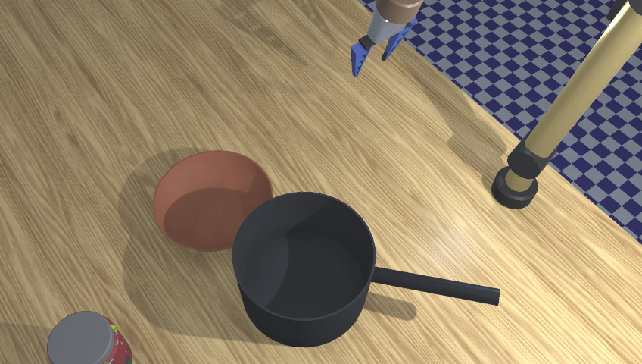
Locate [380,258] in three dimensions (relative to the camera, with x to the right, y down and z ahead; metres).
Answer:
(0.095, 0.123, 0.932)

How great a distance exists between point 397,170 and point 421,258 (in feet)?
0.574

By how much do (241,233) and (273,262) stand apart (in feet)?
0.361

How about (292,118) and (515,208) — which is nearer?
(515,208)

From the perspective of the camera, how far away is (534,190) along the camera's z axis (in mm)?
973

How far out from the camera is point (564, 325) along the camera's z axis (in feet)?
2.879

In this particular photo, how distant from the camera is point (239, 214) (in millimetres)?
967

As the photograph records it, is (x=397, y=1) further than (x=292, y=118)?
No

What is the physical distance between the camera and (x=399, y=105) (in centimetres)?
111.9

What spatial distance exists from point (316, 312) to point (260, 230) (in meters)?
0.150

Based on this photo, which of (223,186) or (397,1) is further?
(223,186)

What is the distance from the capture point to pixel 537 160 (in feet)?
2.901

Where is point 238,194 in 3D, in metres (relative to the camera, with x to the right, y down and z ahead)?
(-0.141, 0.021, 0.989)

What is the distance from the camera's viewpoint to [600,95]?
209.9cm

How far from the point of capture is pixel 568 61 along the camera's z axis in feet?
7.197

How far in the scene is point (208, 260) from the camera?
3.026 feet

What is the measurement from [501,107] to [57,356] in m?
1.711

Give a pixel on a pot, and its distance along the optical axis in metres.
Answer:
(318, 269), 0.914 metres
